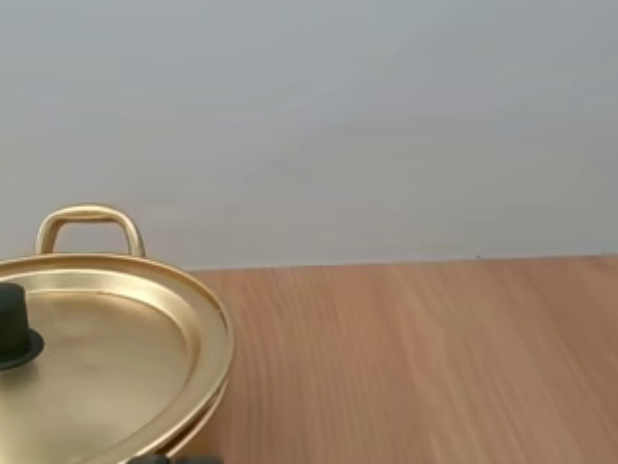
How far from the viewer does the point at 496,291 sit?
467 mm

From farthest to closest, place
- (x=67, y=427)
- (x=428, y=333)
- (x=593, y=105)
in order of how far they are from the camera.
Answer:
(x=593, y=105), (x=428, y=333), (x=67, y=427)

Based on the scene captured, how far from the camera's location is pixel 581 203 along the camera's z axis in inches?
19.43

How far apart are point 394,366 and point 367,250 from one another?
11.8 centimetres

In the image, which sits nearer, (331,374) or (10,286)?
(10,286)

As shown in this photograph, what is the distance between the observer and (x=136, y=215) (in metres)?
0.484

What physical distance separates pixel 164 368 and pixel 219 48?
0.225 meters

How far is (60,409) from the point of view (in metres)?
0.248

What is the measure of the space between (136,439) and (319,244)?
276 mm

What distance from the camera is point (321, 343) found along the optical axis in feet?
1.378

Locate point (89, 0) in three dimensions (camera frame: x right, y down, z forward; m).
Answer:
(-0.122, -0.127, 0.426)

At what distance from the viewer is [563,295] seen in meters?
0.460

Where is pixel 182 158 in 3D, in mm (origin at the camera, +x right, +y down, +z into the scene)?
(-78, -45, 469)

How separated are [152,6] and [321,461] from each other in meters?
0.263

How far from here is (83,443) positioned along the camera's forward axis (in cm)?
23.5

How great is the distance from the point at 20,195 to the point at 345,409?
252 mm

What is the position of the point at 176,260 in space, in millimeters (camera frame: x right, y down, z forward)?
(-88, 19, 500)

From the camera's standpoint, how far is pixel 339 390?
380 mm

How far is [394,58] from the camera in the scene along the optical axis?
449 millimetres

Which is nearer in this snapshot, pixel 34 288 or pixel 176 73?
pixel 34 288

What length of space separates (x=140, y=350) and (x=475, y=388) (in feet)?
0.577

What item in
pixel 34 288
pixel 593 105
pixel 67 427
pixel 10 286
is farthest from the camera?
pixel 593 105
